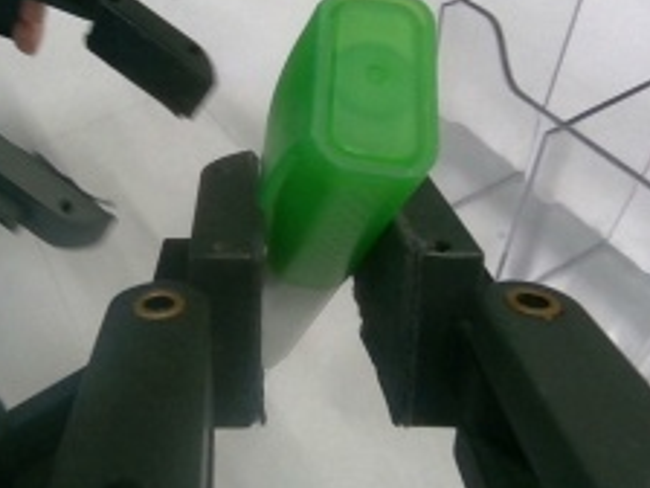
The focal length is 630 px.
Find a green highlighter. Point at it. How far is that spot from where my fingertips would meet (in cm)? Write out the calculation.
Where the fingertips would meet: pixel (301, 204), depth ≈ 11.2 cm
Green highlighter: pixel (352, 137), depth ≈ 7.0 cm
Ahead = object depth - fingertip depth = 7.0 - 11.2 = -4.2 cm
Right of the fingertips ≈ 0.2 cm
Down from the fingertips ≈ -1.0 cm
Straight-line distance = √(ahead² + right² + down²) = √((-4.2)² + 0.2² + (-1.0)²) = 4.3 cm
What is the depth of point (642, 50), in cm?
18.7
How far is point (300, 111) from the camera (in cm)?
7.4
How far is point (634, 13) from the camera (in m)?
0.184
